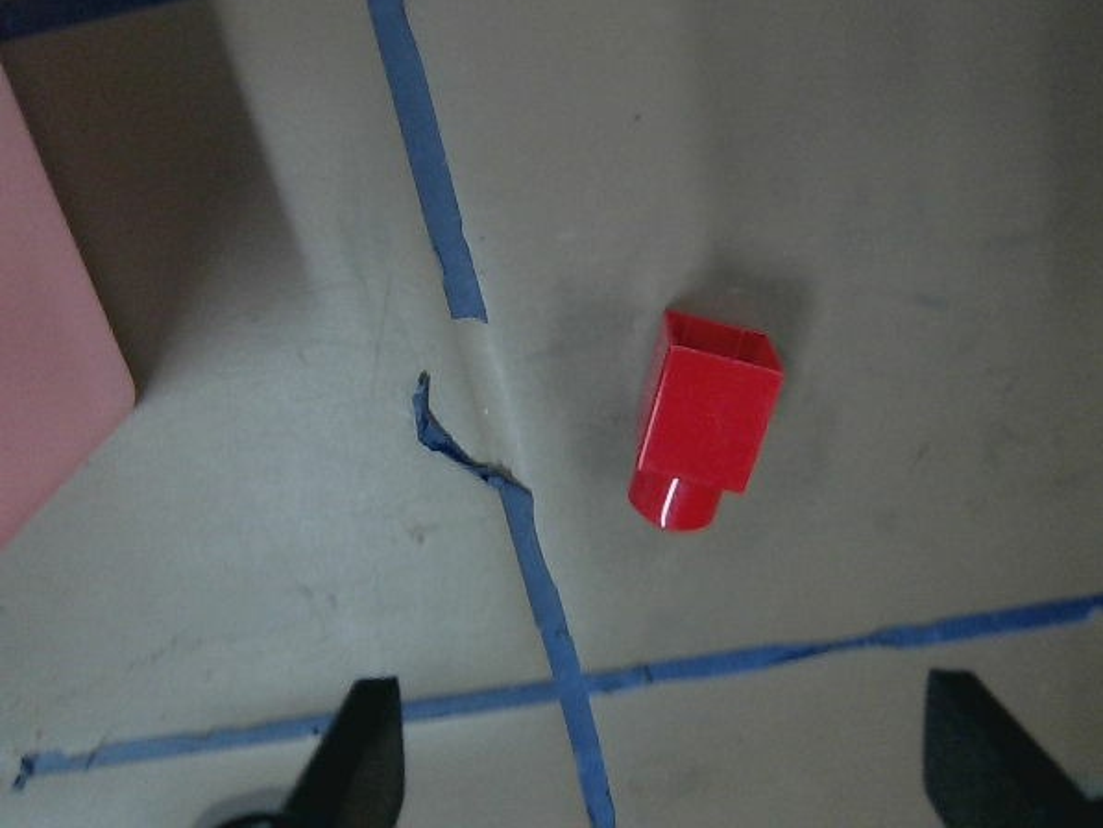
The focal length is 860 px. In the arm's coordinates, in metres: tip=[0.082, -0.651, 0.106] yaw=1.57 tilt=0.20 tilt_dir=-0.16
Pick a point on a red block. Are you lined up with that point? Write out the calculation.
Red block: at (715, 379)
Where the gripper would land: (646, 496)
Offset right in the picture ≈ 0.018 m
Offset up in the picture ≈ 0.037 m
Picture right, in the arm's axes = (cos(yaw), sin(yaw)) = (cos(1.57), sin(1.57)) = (0.001, 1.000)
Picture up, in the arm's axes = (-sin(yaw), cos(yaw)) = (-1.000, 0.001)
Move = offset right × picture right + offset up × picture up = 0.018 × (0.001, 1.000) + 0.037 × (-1.000, 0.001) = (-0.037, 0.018) m
Goal = tip + move = (0.082, -0.651) + (-0.037, 0.018) = (0.045, -0.633) m
Distance to move = √((-0.037)² + 0.018²) = 0.041 m
Lined up (within 0.02 m)? 0.041 ≥ 0.02, so no
